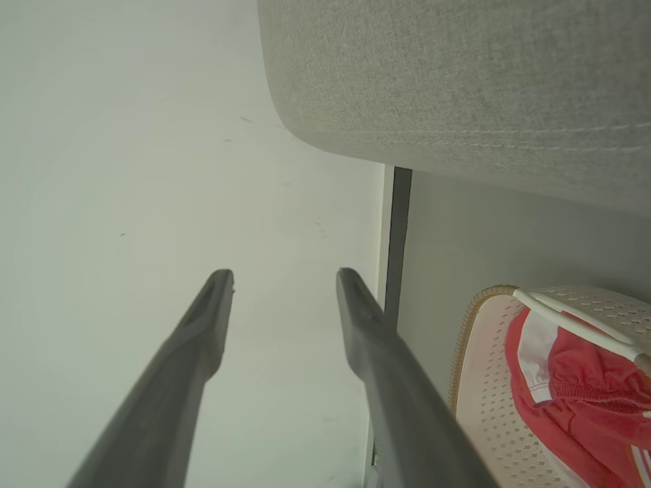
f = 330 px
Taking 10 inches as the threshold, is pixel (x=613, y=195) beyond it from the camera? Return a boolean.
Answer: false
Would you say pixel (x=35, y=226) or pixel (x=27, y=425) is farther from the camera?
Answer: pixel (x=27, y=425)
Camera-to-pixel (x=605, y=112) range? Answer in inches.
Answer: 4.1
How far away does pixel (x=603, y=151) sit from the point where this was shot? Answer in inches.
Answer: 4.5
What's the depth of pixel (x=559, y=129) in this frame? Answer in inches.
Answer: 4.7
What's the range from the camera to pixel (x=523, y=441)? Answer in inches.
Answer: 18.7
